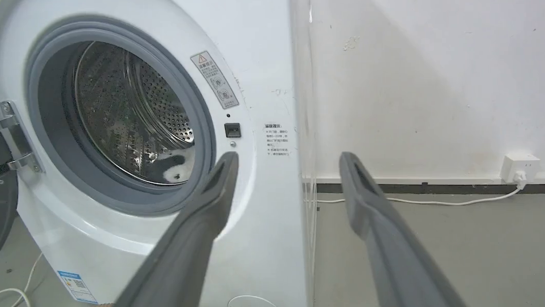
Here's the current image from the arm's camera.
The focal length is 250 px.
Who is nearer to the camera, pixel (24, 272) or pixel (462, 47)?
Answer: Pixel (462, 47).
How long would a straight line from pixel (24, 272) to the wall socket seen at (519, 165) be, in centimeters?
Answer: 164 cm.
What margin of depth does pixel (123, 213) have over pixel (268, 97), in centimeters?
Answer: 18 cm.
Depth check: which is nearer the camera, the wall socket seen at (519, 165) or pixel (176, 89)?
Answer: Pixel (176, 89).
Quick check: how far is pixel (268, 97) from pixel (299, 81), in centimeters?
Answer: 5 cm.
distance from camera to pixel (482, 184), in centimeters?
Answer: 84 cm.
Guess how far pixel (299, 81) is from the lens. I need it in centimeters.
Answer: 32 cm.
